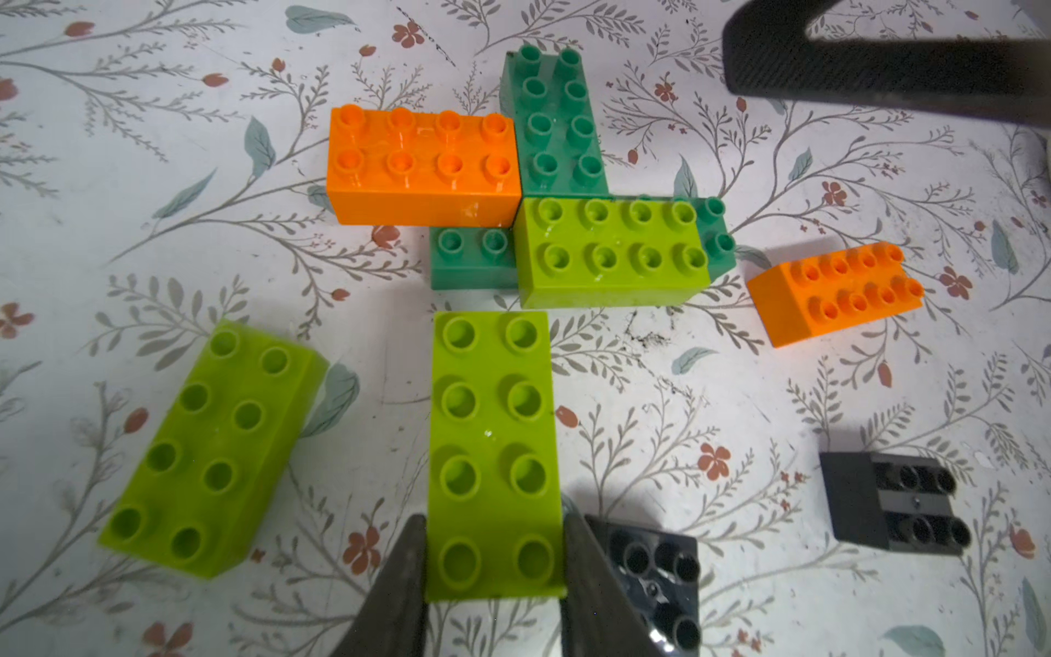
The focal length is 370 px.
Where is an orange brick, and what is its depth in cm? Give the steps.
Pixel: (417, 169)
Endpoints: (328, 164), (518, 167)
Span in the image = sqrt((518 - 328)^2 + (167 - 164)^2) = 190 px
Real span: about 6.4 cm
Distance = focal length * real span / span in the image = 370 * 6.4 / 190 = 12.5 cm
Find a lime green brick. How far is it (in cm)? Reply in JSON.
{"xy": [191, 507], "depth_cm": 10.1}
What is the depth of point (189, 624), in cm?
10.6
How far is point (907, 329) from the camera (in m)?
0.180
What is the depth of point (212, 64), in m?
0.167
